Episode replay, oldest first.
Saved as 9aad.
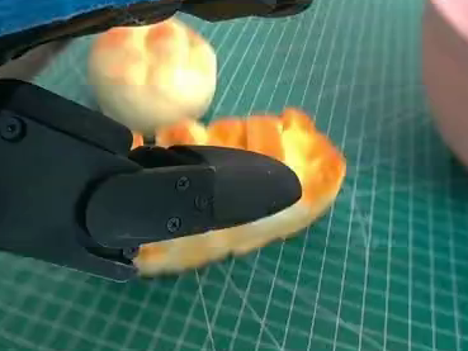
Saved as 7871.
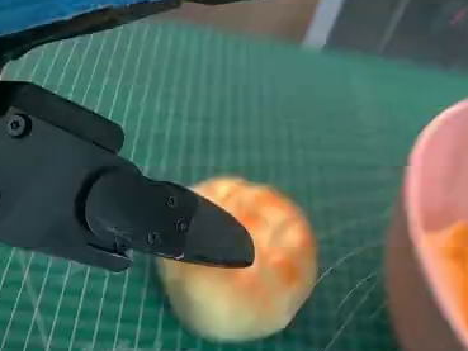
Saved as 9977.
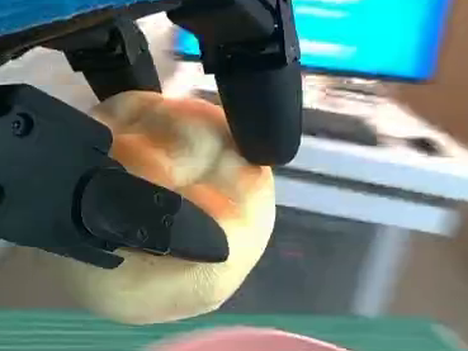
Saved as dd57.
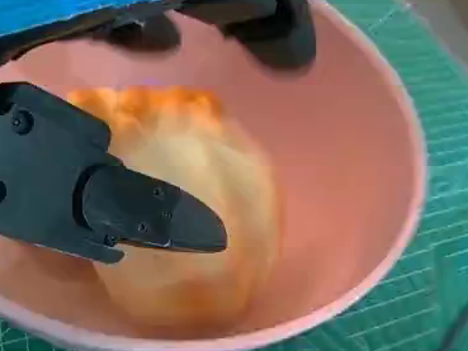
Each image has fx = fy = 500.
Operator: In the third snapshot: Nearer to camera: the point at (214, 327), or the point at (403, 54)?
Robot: the point at (214, 327)
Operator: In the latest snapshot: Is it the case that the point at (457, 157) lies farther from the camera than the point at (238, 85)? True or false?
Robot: true
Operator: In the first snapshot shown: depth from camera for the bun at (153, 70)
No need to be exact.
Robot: 25 cm
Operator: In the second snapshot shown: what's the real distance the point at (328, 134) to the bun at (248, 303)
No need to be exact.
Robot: 17 cm
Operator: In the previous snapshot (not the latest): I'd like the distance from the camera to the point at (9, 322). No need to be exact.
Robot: 40 cm
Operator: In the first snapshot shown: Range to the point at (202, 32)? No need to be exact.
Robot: 36 cm
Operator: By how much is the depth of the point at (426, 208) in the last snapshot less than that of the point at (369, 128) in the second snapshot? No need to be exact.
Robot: 5 cm
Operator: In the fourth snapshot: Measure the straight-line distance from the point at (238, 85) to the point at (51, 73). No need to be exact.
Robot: 10 cm
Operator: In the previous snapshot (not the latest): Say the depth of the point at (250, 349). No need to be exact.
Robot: 30 cm
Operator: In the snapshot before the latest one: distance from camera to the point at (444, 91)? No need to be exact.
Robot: 325 cm
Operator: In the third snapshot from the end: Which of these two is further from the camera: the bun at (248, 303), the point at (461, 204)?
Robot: the point at (461, 204)
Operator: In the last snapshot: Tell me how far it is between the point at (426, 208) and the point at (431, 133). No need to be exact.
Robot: 7 cm
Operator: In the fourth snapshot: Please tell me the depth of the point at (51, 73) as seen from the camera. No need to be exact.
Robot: 23 cm
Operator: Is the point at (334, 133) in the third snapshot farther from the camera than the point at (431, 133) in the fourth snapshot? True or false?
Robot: true
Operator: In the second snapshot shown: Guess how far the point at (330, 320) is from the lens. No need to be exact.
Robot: 26 cm
